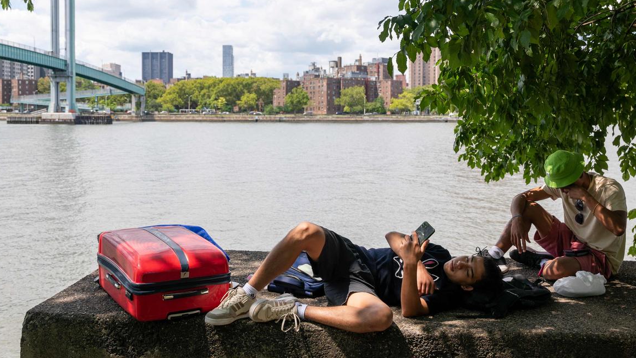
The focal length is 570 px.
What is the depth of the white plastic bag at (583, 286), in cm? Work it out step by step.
Edges: (552, 285), (606, 281)
Physical span ~ 36.7 cm
Span in the image = sqrt((606 - 552)**2 + (285 - 281)**2) = 54 px
Distance = focal length * physical span / span in the image = 570 * 36.7 / 54 = 387.4 cm
